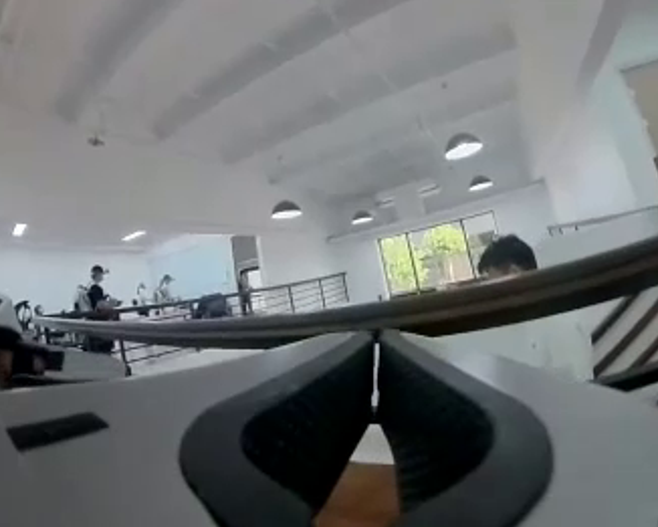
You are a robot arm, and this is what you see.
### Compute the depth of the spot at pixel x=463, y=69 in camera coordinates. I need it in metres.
3.63 m.

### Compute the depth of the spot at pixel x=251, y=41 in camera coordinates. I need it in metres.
3.03 m.

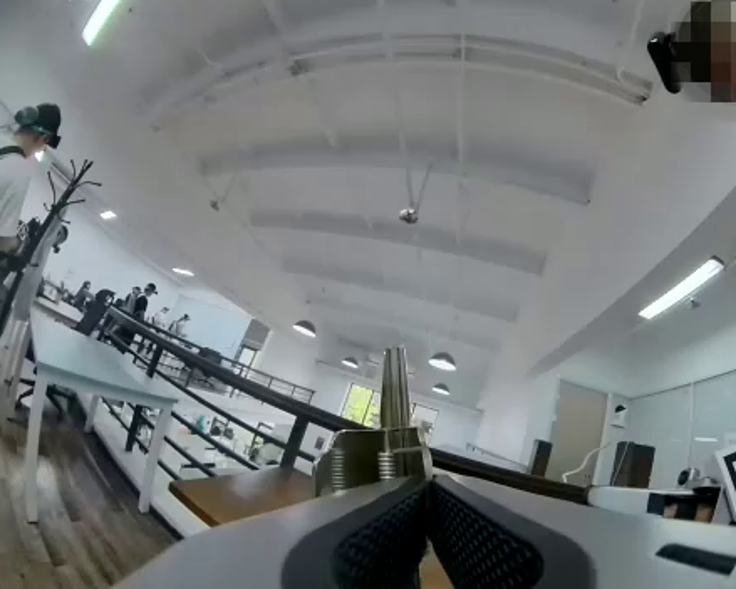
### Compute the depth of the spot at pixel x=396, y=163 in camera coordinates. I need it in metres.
2.98 m.

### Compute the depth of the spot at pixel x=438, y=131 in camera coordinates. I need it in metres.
2.54 m.

